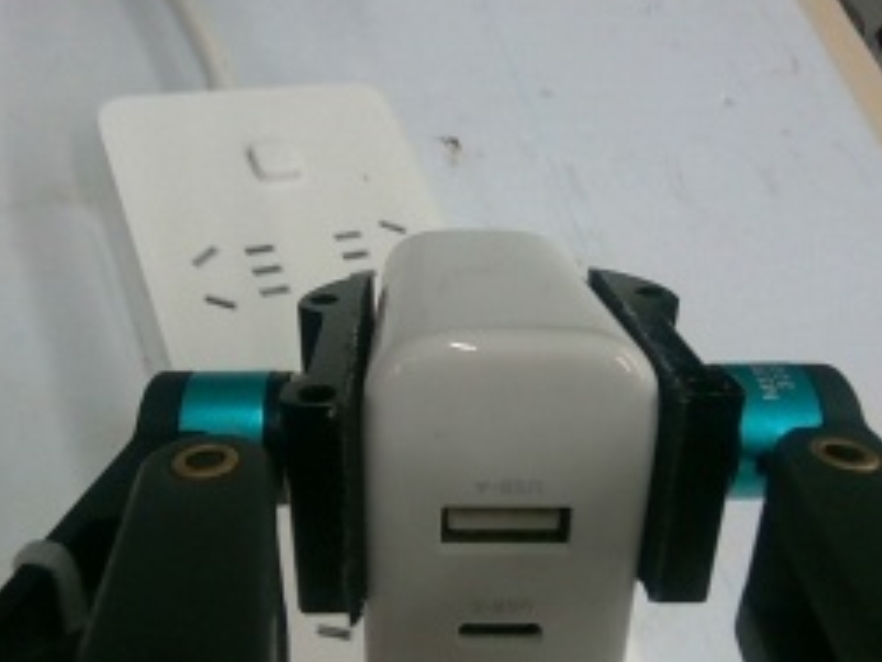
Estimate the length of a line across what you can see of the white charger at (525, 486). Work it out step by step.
Actual size ≈ 3.3 cm
Edges: (364, 484), (648, 489)
Size in the image = √((648 − 364)² + (489 − 484)²) = 284 px
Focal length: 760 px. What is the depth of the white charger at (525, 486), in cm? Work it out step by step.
Distance = focal length × actual size / size in the image = 760 × 3.3 / 284 = 8.8 cm
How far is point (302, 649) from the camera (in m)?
0.16
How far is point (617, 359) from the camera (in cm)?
8.2
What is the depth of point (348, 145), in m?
0.22
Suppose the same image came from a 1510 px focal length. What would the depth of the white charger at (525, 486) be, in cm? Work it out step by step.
Distance = focal length × actual size / size in the image = 1510 × 3.3 / 284 = 17.5 cm
